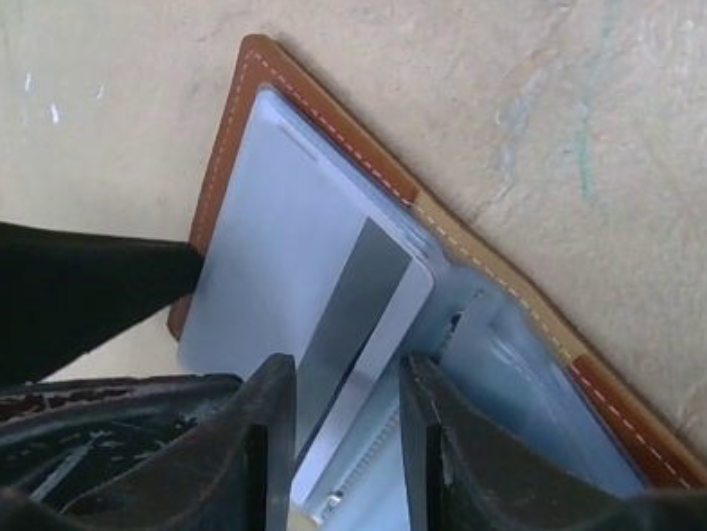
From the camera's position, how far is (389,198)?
5.58 inches

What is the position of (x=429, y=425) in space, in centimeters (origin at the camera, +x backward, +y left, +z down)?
(-10.1, -1.1, 2.3)

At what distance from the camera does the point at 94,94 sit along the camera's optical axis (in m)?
0.228

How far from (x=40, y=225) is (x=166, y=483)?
236mm

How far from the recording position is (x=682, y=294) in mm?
109

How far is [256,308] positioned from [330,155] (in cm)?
4.8

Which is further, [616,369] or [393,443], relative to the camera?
[393,443]

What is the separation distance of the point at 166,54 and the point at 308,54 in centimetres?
5.7

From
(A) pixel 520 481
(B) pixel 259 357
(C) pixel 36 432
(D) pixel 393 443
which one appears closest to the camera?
(A) pixel 520 481

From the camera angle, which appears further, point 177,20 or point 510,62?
point 177,20

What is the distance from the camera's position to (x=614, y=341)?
11.9 centimetres

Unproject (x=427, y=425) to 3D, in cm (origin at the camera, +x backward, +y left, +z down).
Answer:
(-10.1, -1.1, 2.3)

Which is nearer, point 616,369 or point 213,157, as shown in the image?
point 616,369

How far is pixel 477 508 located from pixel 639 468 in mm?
59

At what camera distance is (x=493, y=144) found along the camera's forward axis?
5.02 inches

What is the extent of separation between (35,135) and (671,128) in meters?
0.235

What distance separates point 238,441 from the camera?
9.4cm

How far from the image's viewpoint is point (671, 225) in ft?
0.355

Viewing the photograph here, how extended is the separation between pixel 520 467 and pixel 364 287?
0.225ft

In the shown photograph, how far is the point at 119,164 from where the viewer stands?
0.227 m

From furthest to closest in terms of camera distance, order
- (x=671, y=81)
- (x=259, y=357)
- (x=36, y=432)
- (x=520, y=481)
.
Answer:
(x=259, y=357) > (x=36, y=432) > (x=671, y=81) > (x=520, y=481)

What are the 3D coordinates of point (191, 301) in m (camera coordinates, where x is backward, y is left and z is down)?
(-0.205, 0.047, 0.011)

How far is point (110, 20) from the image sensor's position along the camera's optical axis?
211 mm
